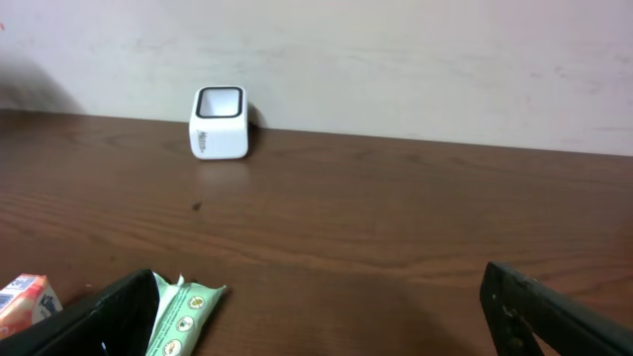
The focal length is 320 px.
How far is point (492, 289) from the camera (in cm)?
9.0
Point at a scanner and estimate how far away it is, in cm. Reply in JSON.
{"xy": [219, 122], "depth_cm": 48.1}
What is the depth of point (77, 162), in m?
0.492
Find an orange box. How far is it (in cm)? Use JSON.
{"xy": [19, 297], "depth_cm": 22.2}
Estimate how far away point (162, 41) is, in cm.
56.6
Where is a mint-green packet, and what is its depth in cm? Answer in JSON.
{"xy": [183, 315], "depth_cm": 24.0}
